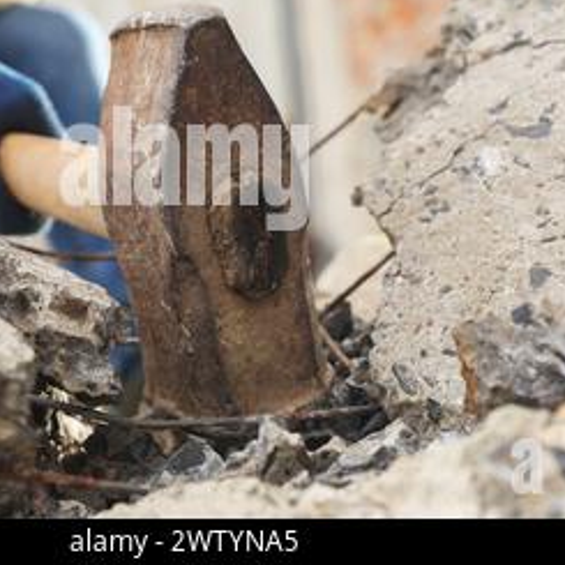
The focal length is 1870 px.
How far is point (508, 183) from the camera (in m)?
0.952
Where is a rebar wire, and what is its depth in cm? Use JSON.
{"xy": [197, 420], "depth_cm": 88.0}
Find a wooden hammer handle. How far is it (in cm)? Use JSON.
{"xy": [17, 155], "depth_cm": 109.8}
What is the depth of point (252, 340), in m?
0.919
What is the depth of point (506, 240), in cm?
92.4
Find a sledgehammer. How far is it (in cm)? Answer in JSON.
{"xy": [174, 243], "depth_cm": 89.6}
